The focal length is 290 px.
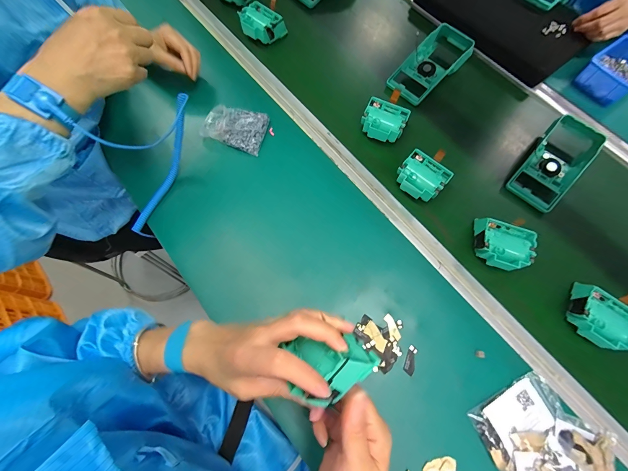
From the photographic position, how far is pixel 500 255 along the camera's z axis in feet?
1.359

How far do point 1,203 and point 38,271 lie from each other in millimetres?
1123

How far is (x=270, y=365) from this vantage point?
0.225m

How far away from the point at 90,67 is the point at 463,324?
0.534m

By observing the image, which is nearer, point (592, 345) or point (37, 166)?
point (37, 166)

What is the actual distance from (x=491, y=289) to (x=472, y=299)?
0.073 metres

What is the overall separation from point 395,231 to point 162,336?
1.123 feet

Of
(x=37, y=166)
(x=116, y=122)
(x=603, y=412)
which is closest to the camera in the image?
(x=37, y=166)

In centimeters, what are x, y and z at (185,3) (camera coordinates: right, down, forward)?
(-27.1, -49.2, 60.7)

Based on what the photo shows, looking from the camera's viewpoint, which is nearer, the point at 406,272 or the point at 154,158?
the point at 406,272

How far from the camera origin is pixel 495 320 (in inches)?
16.13

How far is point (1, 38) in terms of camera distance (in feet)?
0.973

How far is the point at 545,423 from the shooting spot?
36.4 centimetres

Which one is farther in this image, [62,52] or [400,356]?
[400,356]

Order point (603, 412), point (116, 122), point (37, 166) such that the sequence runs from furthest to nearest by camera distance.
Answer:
point (116, 122) → point (603, 412) → point (37, 166)

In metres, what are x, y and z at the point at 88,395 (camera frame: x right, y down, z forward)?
(-0.182, 0.129, 0.231)

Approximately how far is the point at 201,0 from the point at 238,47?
15.4cm

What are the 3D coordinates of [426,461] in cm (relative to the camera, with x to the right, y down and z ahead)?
(13.6, 27.1, 34.4)

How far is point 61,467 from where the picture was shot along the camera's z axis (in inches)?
6.59

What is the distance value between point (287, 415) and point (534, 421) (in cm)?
31.8

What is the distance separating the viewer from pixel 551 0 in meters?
0.613

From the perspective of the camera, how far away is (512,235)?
1.394 feet

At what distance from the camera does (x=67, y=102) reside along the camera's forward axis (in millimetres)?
278
